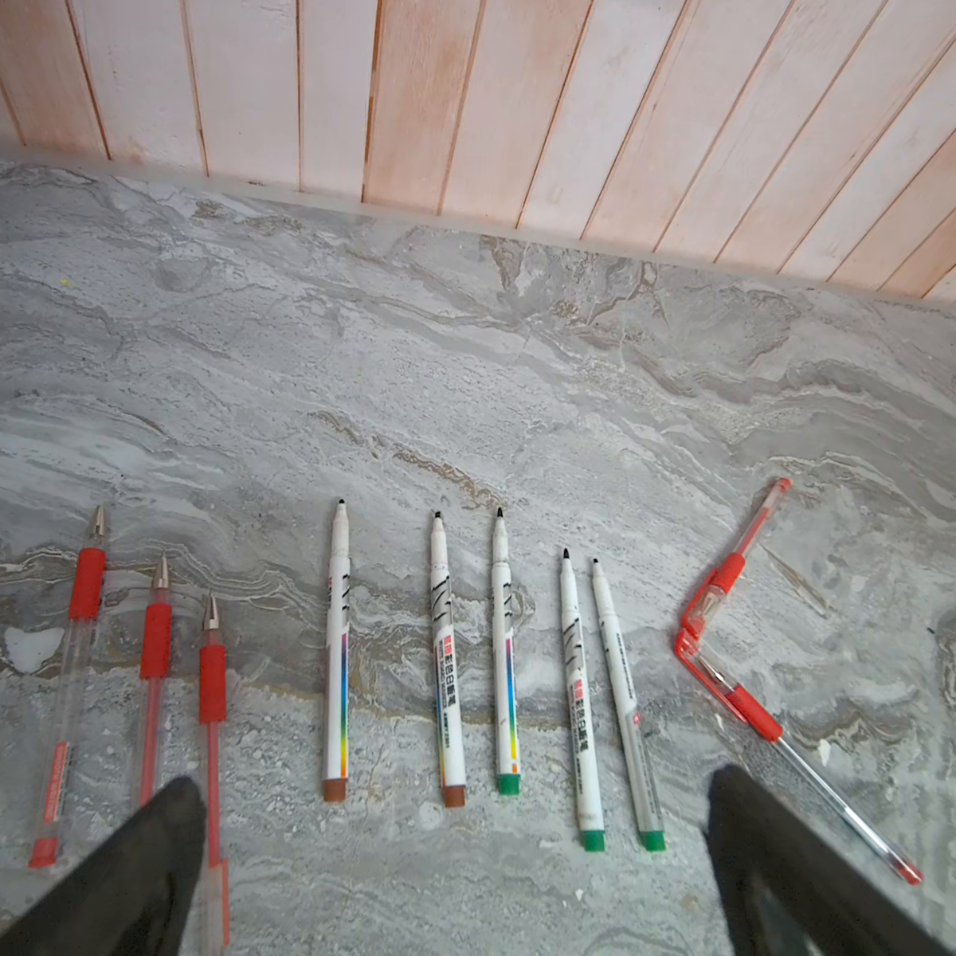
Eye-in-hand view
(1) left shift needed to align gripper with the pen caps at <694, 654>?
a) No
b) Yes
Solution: a
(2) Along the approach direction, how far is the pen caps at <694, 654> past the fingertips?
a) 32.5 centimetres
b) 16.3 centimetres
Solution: b
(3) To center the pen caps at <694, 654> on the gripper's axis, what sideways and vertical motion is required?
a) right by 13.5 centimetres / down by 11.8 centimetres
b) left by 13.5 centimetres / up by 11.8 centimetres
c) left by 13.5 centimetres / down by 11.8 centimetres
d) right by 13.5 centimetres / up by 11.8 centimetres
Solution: a
